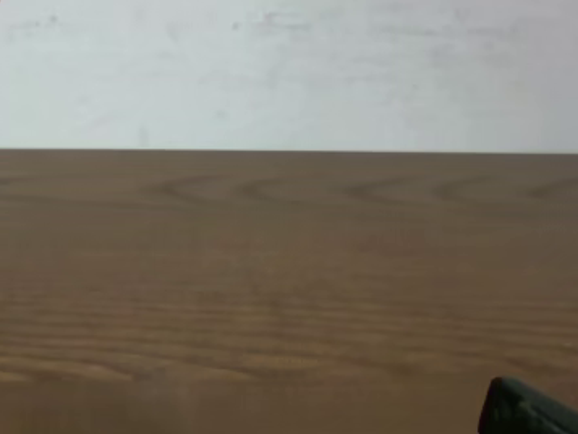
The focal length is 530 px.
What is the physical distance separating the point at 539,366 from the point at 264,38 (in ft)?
1.32

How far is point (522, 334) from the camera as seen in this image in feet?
1.27

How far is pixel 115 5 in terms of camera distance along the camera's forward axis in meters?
0.52

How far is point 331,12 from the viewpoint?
0.56 m

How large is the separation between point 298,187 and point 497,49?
27.6 centimetres

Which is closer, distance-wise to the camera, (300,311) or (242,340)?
(242,340)

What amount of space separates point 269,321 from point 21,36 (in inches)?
15.89

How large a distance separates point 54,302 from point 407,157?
440mm

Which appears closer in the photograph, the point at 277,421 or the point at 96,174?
the point at 277,421

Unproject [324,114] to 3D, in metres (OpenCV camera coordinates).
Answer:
(0.039, -0.119, 0.619)

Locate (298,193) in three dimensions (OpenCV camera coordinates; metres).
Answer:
(0.008, -0.024, 0.540)

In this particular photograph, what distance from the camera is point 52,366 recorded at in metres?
0.31

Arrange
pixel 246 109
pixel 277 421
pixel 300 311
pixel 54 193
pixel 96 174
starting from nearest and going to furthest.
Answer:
pixel 277 421 < pixel 300 311 < pixel 54 193 < pixel 96 174 < pixel 246 109

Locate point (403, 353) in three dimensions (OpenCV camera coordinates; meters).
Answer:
(0.074, 0.090, 0.357)

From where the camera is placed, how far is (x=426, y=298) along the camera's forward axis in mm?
410

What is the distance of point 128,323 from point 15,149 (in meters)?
0.34

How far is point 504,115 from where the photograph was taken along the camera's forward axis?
0.66 m

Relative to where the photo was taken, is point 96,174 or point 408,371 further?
point 96,174

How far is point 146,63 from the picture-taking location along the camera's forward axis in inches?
21.90

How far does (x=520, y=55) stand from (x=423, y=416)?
1.523ft

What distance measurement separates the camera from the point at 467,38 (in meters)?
0.60

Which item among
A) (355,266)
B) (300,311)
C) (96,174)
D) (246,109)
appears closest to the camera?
(300,311)

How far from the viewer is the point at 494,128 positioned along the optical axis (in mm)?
665
